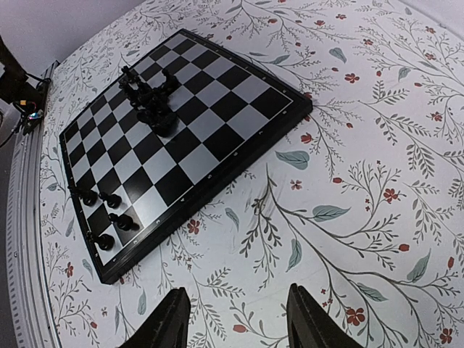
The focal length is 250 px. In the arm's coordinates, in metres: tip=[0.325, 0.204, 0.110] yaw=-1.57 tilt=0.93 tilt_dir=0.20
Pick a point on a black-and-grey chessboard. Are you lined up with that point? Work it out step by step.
Black-and-grey chessboard: at (234, 109)
Spot straight below the gripper: (270, 292)
Gap right in the image ≈ -0.021 m
Gap up in the image ≈ 0.177 m
Image right, in the arm's axes = (cos(yaw), sin(yaw)) = (cos(-1.57), sin(-1.57)) = (0.001, -1.000)
Image up, in the arm's axes = (-sin(yaw), cos(yaw)) = (1.000, 0.001)
Move = gap right * image right + gap up * image up = -0.021 * (0.001, -1.000) + 0.177 * (1.000, 0.001) = (0.177, 0.021) m
Target = tip + move = (0.325, 0.204) + (0.177, 0.021) = (0.502, 0.225) m
Distance to move = sqrt(0.177^2 + 0.021^2) = 0.178 m
Lined up (within 0.02 m)? 0.178 >= 0.02, so no
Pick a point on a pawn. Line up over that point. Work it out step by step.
Pawn: at (125, 222)
Spot straight below the gripper: (270, 292)
Gap right in the image ≈ -0.135 m
Gap up in the image ≈ 0.064 m
Image right, in the arm's axes = (cos(yaw), sin(yaw)) = (cos(-1.57), sin(-1.57)) = (0.001, -1.000)
Image up, in the arm's axes = (-sin(yaw), cos(yaw)) = (1.000, 0.001)
Move = gap right * image right + gap up * image up = -0.135 * (0.001, -1.000) + 0.064 * (1.000, 0.001) = (0.064, 0.135) m
Target = tip + move = (0.325, 0.204) + (0.064, 0.135) = (0.389, 0.339) m
Distance to move = sqrt(0.064^2 + 0.135^2) = 0.149 m
Lined up to begin with (within 0.02 m)? 0.149 >= 0.02, so no
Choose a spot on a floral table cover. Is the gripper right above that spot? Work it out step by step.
Floral table cover: at (346, 213)
Spot straight below the gripper: (270, 292)
Gap right in the image ≈ 0.070 m
Gap up in the image ≈ 0.058 m
Image right, in the arm's axes = (cos(yaw), sin(yaw)) = (cos(-1.57), sin(-1.57)) = (0.001, -1.000)
Image up, in the arm's axes = (-sin(yaw), cos(yaw)) = (1.000, 0.001)
Move = gap right * image right + gap up * image up = 0.070 * (0.001, -1.000) + 0.058 * (1.000, 0.001) = (0.058, -0.070) m
Target = tip + move = (0.325, 0.204) + (0.058, -0.070) = (0.383, 0.134) m
Distance to move = sqrt(0.058^2 + (-0.070)^2) = 0.091 m
Lined up (within 0.02 m)? 0.091 >= 0.02, so no
